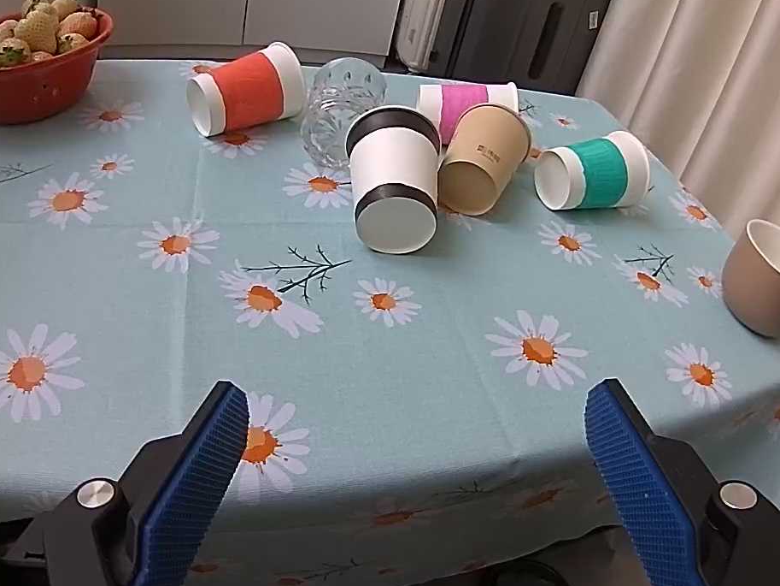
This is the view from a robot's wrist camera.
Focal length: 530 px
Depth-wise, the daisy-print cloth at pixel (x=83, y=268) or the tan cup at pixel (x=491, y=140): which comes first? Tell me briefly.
The daisy-print cloth is the nearer one.
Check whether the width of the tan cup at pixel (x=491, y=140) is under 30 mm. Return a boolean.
false
